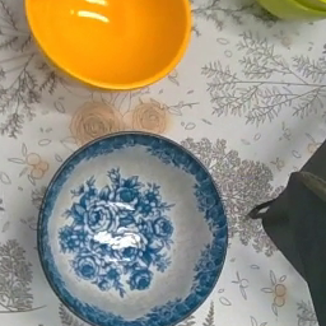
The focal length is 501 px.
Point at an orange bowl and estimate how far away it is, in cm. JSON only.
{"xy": [108, 10], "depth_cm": 36.0}
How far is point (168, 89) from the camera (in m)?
0.389
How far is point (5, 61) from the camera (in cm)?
35.1
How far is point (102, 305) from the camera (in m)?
0.301
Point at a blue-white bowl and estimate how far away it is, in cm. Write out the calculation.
Pixel: (130, 252)
Edge pixels: (37, 233), (227, 233)
Apparent span = 227 - 37 = 190 px
True span ≈ 11.8 cm
Distance = focal length * true span / apparent span = 501 * 11.8 / 190 = 31.1 cm
